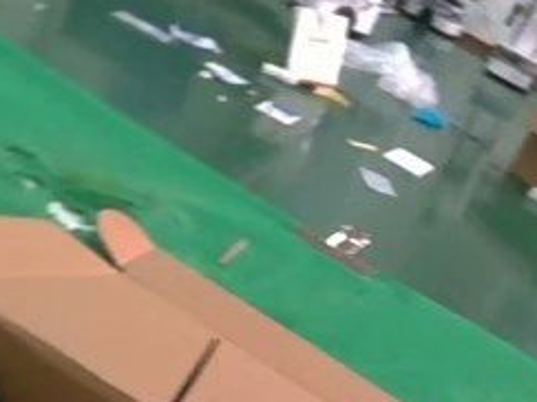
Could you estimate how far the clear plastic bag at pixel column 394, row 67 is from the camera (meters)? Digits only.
4.584
